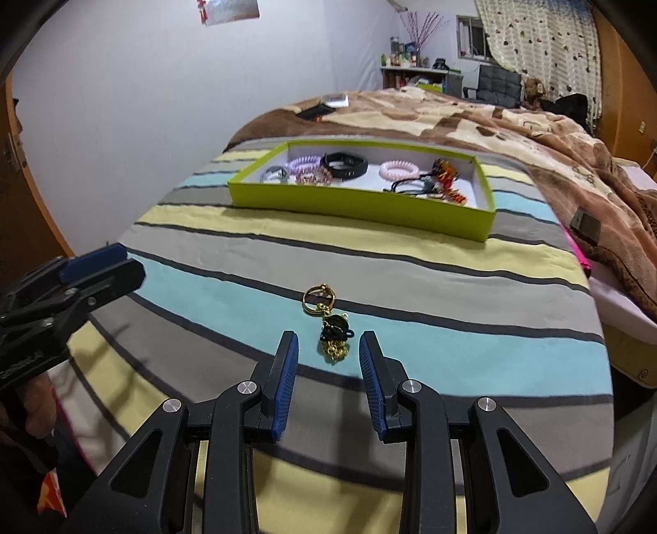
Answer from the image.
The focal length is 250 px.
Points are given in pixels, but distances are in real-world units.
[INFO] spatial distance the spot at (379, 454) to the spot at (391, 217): 184 mm
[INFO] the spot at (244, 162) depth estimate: 401 mm
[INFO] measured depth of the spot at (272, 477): 92 mm
